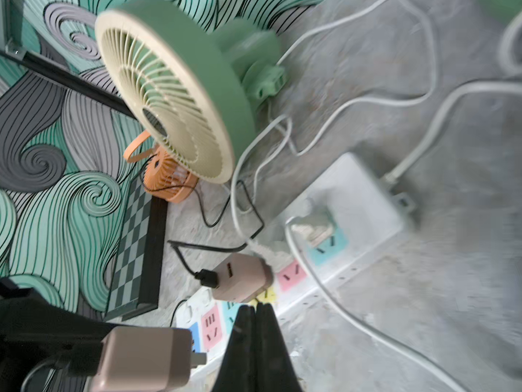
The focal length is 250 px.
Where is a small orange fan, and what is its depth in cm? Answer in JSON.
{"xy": [165, 174], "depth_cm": 47.3}
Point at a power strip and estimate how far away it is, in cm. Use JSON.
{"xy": [370, 214], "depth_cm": 19.8}
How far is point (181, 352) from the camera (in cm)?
15.6
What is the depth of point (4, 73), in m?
0.60
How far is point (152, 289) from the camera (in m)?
0.46
